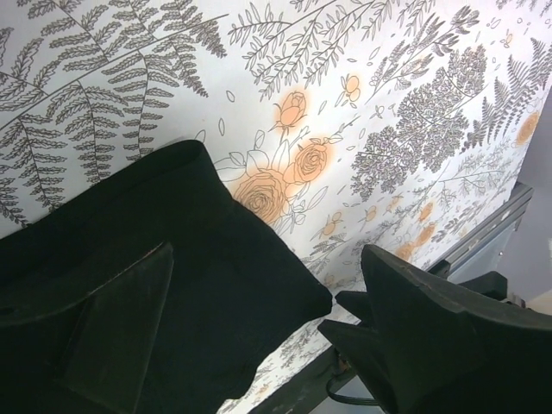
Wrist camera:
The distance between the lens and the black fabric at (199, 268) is 19.7 centimeters.
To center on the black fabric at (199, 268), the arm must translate left.
